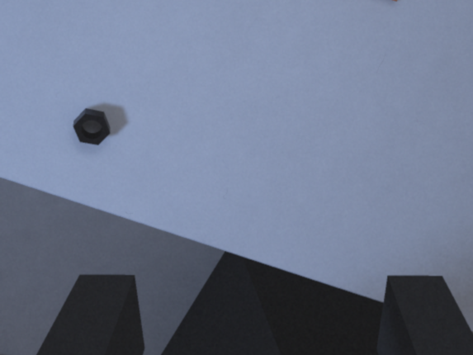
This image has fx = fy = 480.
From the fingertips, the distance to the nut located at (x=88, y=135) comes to 9.7 in.
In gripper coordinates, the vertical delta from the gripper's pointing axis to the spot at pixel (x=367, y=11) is 0.7 in up.
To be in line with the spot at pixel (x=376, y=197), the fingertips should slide 3.7 in to the right.
